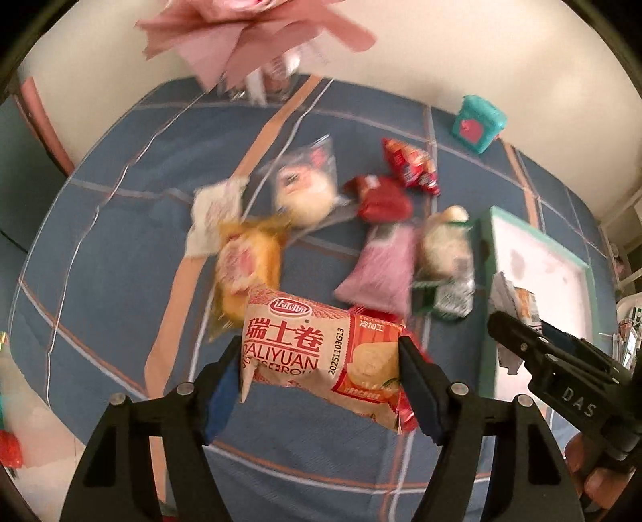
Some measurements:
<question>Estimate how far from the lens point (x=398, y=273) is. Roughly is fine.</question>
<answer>19 cm.</answer>
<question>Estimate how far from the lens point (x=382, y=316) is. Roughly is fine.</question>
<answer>19 cm.</answer>
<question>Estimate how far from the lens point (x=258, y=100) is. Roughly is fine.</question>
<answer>27 cm.</answer>
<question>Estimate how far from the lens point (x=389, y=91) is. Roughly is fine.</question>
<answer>37 cm.</answer>
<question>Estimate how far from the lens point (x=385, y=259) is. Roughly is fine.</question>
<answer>20 cm.</answer>
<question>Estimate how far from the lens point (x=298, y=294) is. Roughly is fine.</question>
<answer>21 cm.</answer>
